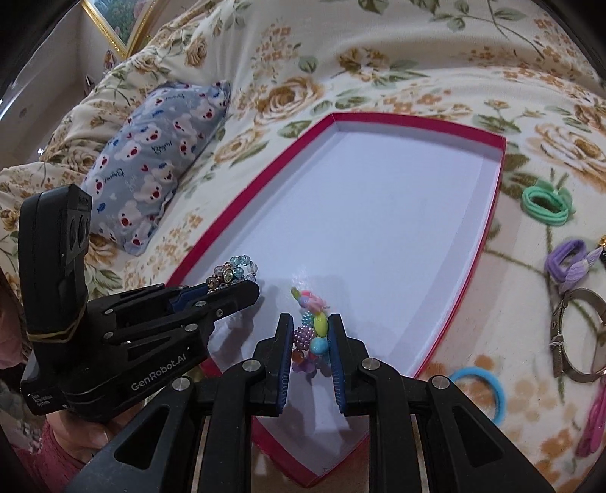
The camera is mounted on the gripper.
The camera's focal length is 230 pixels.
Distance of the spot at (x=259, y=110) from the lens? I'd say 46.7 centimetres.
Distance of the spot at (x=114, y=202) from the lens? I'd say 39.2 centimetres.
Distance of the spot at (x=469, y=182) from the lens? I'd say 15.2 centimetres.
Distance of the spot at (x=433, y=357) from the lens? I'd say 10.6 centimetres.
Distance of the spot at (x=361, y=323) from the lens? I'd say 13.7 centimetres.
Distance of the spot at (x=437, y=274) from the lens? I'd say 13.2 centimetres.
